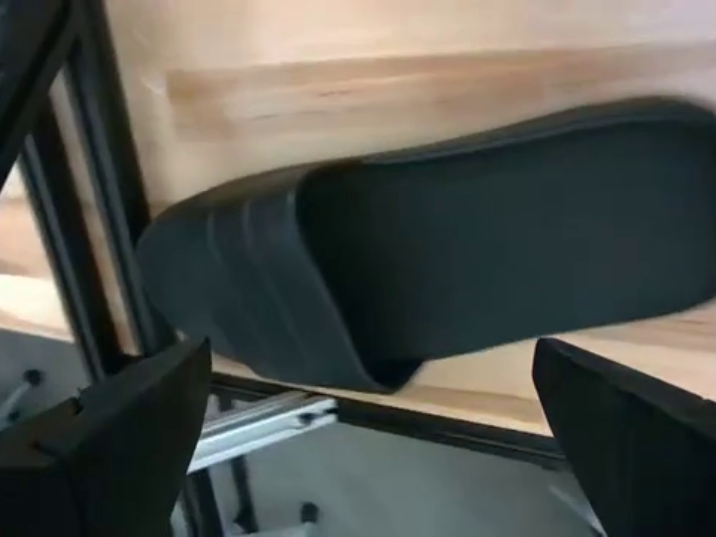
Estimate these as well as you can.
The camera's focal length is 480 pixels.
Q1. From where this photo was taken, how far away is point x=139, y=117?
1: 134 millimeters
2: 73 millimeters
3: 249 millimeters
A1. 3

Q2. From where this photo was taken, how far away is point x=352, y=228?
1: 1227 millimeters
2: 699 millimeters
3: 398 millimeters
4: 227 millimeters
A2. 4

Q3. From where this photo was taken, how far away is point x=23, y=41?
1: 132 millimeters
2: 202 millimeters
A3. 2

